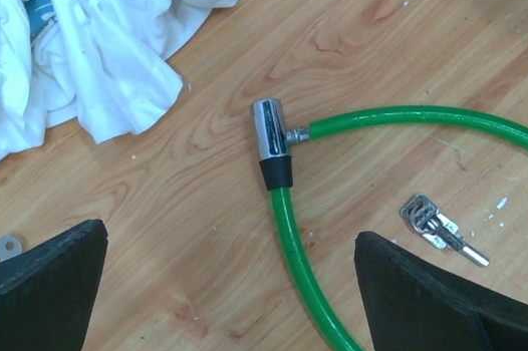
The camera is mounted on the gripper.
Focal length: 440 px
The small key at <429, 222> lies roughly 7in from the fingertips.
